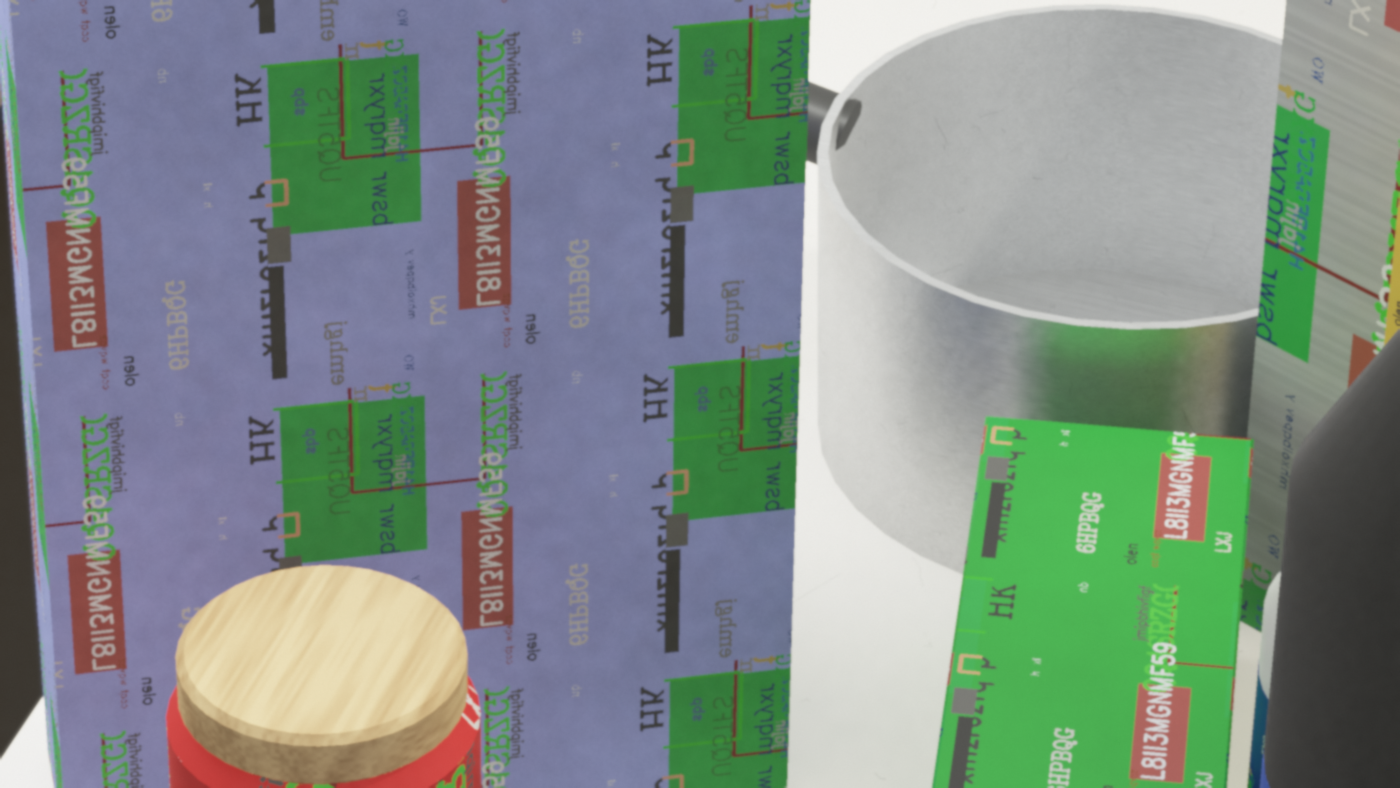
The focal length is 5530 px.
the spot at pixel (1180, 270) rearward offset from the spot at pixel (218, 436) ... 0.30m
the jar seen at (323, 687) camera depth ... 1.29m
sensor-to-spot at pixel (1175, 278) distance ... 1.68m
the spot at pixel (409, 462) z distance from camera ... 1.40m
